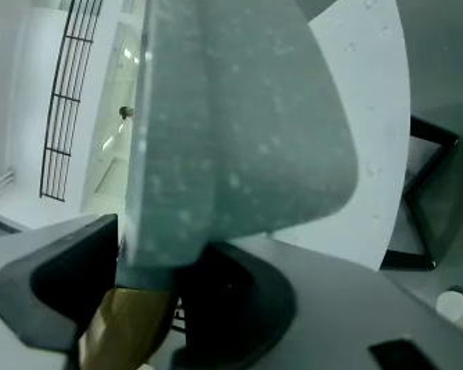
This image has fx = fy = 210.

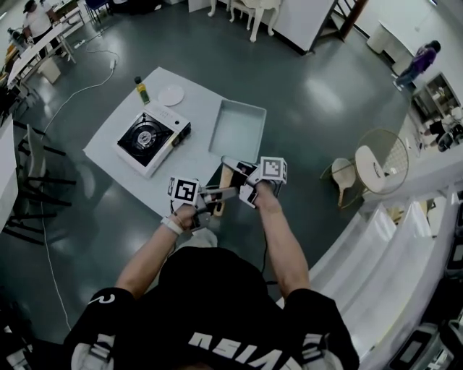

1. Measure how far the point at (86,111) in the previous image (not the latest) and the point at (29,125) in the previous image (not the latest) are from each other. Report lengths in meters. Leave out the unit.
1.82
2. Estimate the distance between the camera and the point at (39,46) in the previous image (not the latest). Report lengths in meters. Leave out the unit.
2.74
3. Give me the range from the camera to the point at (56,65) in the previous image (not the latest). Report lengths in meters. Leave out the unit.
3.12
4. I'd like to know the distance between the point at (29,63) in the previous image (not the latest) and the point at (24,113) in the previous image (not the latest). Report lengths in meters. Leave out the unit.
1.37
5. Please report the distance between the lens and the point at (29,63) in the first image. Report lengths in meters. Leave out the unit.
2.83
